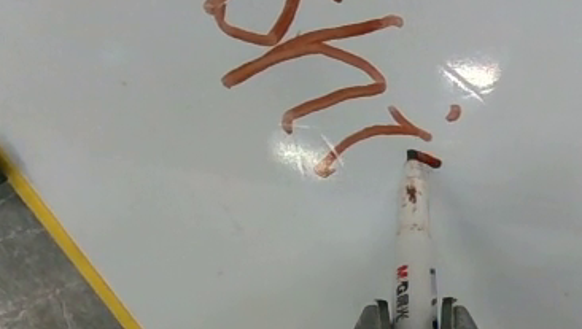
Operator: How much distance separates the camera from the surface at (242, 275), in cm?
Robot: 22.7 centimeters
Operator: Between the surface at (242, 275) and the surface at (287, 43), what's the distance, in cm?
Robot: 7.8 centimeters
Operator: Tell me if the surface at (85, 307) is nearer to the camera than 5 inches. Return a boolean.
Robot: False
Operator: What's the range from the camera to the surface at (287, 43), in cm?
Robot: 19.0 centimeters
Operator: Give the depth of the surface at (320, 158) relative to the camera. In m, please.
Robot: 0.199 meters
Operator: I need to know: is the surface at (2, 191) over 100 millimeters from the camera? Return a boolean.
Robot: True
